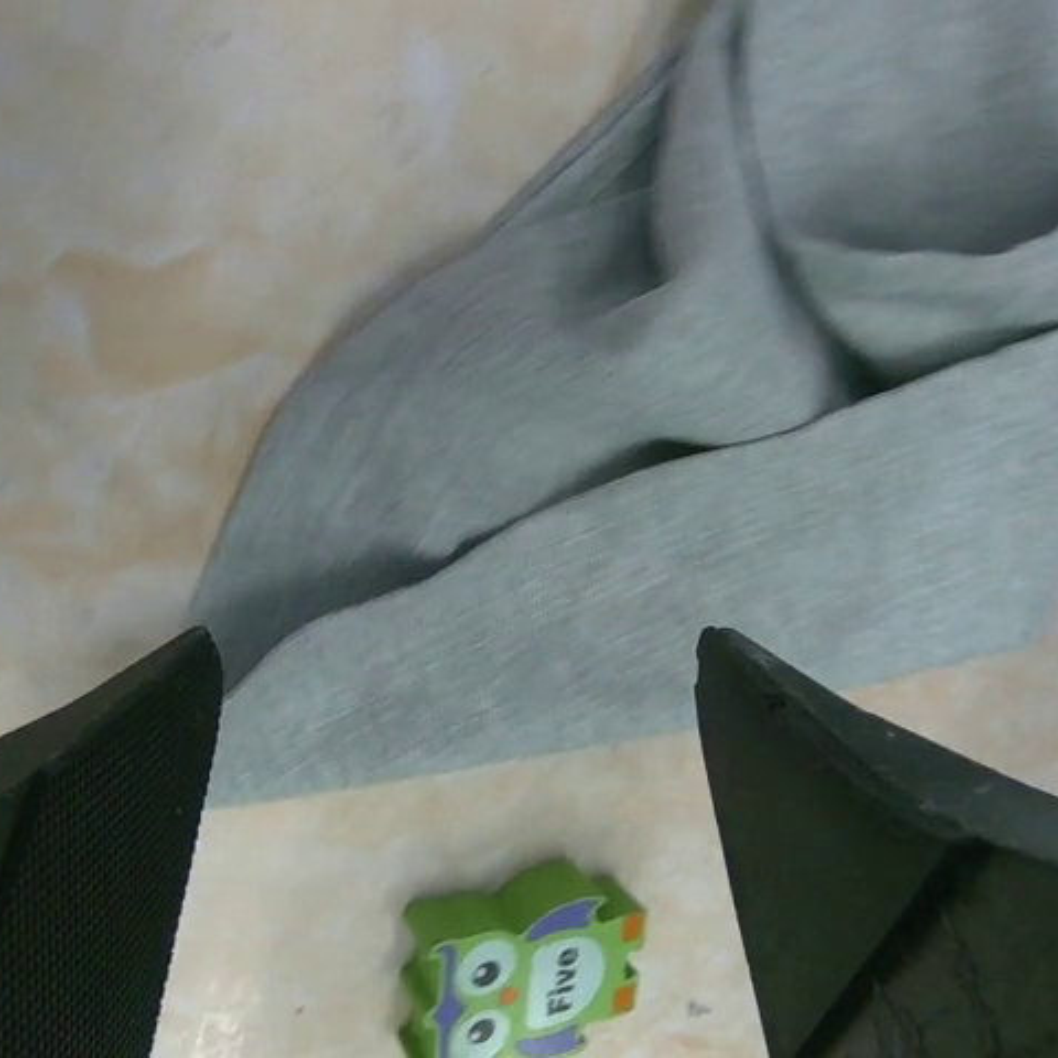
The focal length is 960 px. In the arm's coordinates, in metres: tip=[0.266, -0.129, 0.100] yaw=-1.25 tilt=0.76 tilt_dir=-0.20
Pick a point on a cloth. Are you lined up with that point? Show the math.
Cloth: pixel (750, 402)
Spot straight below the gripper: (308, 541)
Offset right in the picture ≈ 0.105 m
Offset up in the picture ≈ 0.030 m
Picture right, in the arm's axes = (cos(yaw), sin(yaw)) = (cos(-1.25), sin(-1.25)) = (0.315, -0.949)
Picture up, in the arm's axes = (-sin(yaw), cos(yaw)) = (0.949, 0.315)
Move = offset right × picture right + offset up × picture up = 0.105 × (0.315, -0.949) + 0.030 × (0.949, 0.315) = (0.062, -0.090) m
New position = tip + move = (0.266, -0.129) + (0.062, -0.090) = (0.328, -0.219) m
Length of the move = √(0.062² + (-0.090)²) = 0.109 m
Lined up (within 0.02 m)? 0.109 ≥ 0.02, so no
